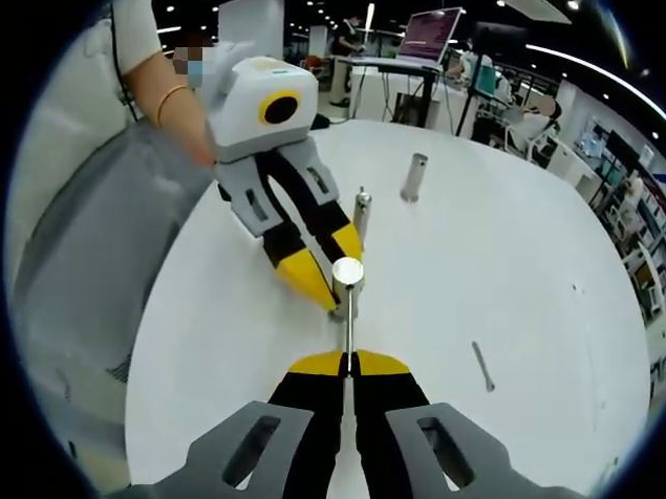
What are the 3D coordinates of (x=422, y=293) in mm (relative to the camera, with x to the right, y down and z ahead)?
(84, 41, 195)

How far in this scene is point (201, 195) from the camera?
0.297m

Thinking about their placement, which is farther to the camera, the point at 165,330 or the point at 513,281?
the point at 513,281

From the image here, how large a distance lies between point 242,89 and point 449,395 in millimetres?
254

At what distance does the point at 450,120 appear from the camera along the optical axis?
4.923 ft

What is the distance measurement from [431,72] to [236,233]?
614mm

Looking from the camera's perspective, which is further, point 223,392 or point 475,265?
point 475,265

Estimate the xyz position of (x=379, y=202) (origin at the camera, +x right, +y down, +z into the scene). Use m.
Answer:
(0.059, -0.060, 0.275)

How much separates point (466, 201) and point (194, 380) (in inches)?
15.80

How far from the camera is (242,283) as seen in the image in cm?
19.6

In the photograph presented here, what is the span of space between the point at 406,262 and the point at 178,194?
32.2cm

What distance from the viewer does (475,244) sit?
0.236 metres

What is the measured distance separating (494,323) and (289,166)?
0.781ft

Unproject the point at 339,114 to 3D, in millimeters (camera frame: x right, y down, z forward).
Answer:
(65, -1864, 2663)

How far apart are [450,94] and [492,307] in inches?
78.31

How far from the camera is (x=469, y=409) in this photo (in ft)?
0.396

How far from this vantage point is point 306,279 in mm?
138

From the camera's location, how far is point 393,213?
0.264 meters

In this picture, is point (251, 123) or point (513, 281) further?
point (513, 281)

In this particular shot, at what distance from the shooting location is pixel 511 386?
0.126 m

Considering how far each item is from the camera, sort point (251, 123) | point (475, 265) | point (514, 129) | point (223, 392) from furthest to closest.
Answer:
point (514, 129)
point (475, 265)
point (223, 392)
point (251, 123)

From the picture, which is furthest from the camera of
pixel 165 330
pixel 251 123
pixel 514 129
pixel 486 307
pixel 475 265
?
pixel 514 129

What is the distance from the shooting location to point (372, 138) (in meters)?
0.412
